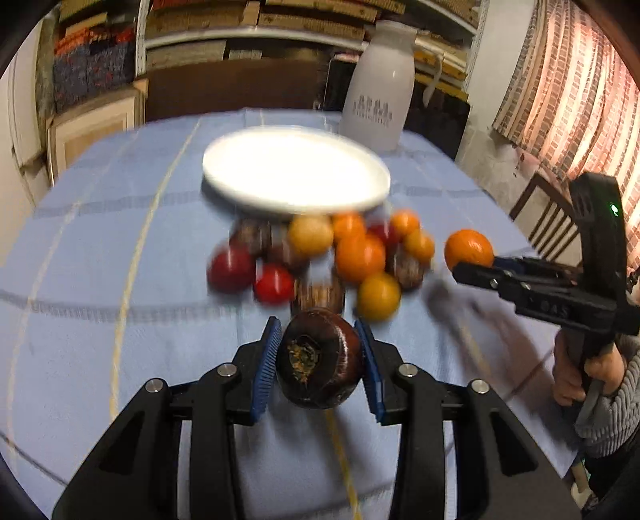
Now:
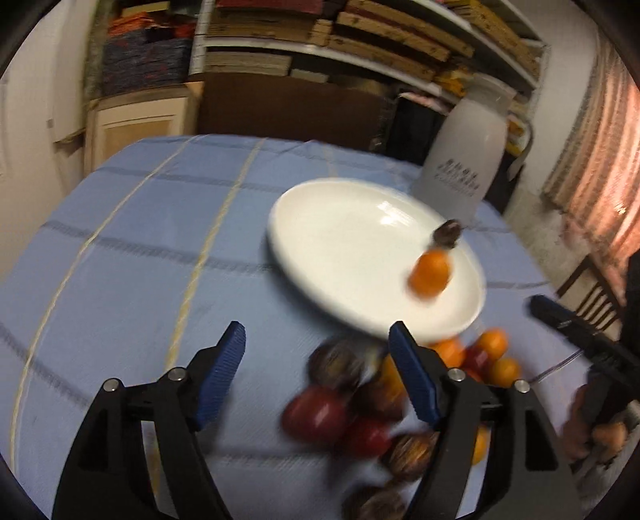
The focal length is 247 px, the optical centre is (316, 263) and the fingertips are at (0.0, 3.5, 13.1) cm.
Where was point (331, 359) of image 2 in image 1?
[245, 229]
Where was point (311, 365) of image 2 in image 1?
[231, 237]
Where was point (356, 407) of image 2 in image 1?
[266, 261]
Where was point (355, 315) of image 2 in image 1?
[274, 203]
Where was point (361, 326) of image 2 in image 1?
[278, 209]
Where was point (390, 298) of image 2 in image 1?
[303, 191]
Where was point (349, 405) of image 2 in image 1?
[261, 261]
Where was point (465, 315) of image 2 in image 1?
[370, 197]
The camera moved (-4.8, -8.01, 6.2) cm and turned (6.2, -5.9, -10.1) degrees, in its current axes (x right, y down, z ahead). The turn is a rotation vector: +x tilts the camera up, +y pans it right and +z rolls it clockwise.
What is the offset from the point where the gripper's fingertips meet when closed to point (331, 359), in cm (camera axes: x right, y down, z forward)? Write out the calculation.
In image 1: (245, 229)
Lens distortion: small
With the camera's turn undone = (245, 229) rotated by (-6.2, 5.9, 10.1) degrees = (277, 247)
Disparity in y = 247 − 359 = -112 px
Pixels from centre = 247 − 263 = -16 px
Depth = (focal length × move down − pixels from centre × move ahead) ÷ disparity = (247 × (-8.01) − (-16) × 6.2) ÷ (-112) = (-1978.47 − (-99.2)) ÷ (-112) = -1879.27 ÷ (-112) = 16.8 cm
Right of the camera ≈ 1.1 cm
Down from the camera ≈ 6.9 cm
From the fingertips = (right, down, depth) − fingertips = (1.1, 6.9, 16.8) − (0.0, 3.5, 13.1) = (1.1, 3.4, 3.7) cm
Between the fingers? no
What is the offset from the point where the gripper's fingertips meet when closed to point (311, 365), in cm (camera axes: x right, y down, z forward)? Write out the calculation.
In image 1: (231, 237)
Lens distortion: too large to triangulate
Depth ≈ 15.8 cm
Right of the camera ≈ -0.3 cm
Down from the camera ≈ 7.0 cm
From the fingertips = (right, down, depth) − fingertips = (-0.3, 7.0, 15.8) − (0.0, 3.5, 13.1) = (-0.3, 3.5, 2.7) cm
Between the fingers? no
